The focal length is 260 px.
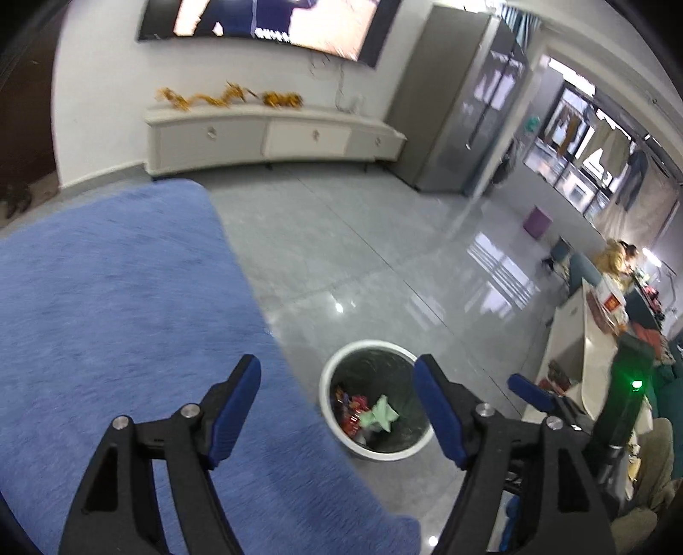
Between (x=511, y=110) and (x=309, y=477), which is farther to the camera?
(x=511, y=110)

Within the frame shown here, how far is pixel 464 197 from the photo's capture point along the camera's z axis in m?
2.466

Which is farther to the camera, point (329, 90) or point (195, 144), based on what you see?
point (329, 90)

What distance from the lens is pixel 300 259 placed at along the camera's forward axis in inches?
40.51

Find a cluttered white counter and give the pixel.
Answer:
(576, 354)

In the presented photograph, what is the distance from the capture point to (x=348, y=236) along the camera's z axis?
1.241m

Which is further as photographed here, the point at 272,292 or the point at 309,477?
the point at 272,292

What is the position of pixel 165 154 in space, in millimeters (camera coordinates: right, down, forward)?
(-810, -624, 919)

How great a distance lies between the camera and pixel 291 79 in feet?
4.020

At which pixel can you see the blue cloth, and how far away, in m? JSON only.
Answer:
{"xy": [128, 320], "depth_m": 0.197}

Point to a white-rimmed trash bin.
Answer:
(337, 431)

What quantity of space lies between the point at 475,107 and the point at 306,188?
1552mm

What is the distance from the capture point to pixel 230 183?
127.2 cm

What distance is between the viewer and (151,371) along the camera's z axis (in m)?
0.178

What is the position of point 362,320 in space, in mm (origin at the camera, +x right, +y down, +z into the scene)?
(87, 117, 914)

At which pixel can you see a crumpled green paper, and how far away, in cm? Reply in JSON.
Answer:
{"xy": [380, 416], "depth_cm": 52.7}

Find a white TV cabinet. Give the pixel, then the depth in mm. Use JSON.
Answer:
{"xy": [273, 137], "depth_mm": 1243}

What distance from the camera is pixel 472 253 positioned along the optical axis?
1.590 metres

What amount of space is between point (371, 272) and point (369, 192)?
0.820 meters

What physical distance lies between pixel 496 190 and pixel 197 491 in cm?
437.2

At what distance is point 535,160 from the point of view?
2719 millimetres

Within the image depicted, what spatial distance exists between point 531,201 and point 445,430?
169.08 inches
